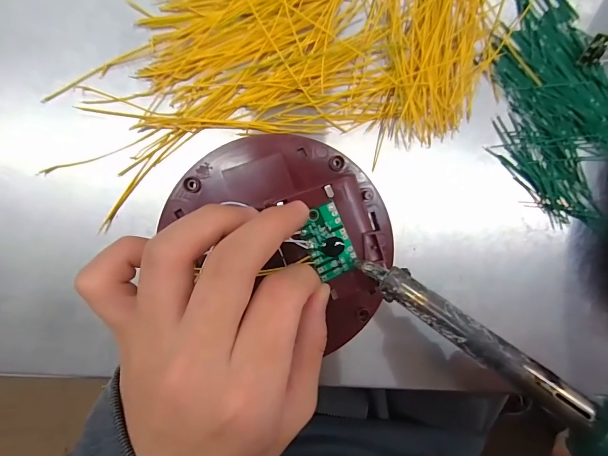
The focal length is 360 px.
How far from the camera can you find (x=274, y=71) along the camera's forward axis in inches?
7.20

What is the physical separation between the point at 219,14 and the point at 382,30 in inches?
3.25

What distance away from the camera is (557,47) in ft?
0.638

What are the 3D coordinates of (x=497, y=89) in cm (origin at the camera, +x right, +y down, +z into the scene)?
(11.1, -7.9, 19.7)

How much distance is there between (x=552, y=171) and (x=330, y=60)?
0.476 feet

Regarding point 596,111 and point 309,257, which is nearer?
point 309,257

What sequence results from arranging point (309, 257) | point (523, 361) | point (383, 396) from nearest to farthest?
1. point (523, 361)
2. point (309, 257)
3. point (383, 396)

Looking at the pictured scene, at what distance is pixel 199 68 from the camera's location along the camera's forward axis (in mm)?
181

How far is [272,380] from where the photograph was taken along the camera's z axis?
12.3cm

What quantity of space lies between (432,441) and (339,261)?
0.885ft

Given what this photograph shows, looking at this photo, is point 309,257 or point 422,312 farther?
point 309,257

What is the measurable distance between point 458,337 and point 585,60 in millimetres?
179

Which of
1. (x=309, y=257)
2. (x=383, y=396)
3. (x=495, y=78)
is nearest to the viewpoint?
(x=309, y=257)

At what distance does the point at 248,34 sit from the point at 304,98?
4.0 centimetres

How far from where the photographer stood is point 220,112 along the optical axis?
0.185 m

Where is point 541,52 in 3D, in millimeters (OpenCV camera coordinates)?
(135, -100, 193)

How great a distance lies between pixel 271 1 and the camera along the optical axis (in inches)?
7.01

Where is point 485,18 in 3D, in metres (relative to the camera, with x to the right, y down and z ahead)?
(0.100, -0.115, 0.189)

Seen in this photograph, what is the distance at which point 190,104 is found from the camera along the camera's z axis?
183mm

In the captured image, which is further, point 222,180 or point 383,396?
point 383,396

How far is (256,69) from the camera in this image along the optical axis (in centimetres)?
18.3

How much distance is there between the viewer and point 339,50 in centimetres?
18.2

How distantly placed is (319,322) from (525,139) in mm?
160
